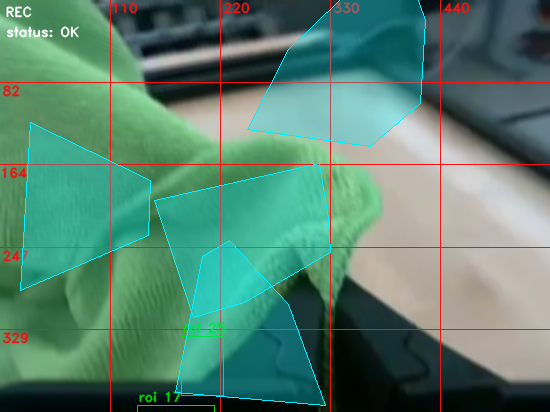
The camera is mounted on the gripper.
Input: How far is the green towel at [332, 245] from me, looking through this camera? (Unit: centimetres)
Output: About 9.9 centimeters.
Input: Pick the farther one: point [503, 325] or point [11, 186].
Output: Point [503, 325].
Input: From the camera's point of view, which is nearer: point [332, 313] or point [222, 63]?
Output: Point [332, 313].
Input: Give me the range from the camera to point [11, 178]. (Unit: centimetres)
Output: About 16.6 centimeters.
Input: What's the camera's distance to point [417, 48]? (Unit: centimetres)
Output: About 58.9 centimeters.
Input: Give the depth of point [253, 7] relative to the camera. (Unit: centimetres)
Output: About 210.4 centimeters.
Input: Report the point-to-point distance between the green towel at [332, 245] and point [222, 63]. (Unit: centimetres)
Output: About 51.0 centimeters.
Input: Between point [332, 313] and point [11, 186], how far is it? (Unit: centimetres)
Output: About 13.9 centimeters.
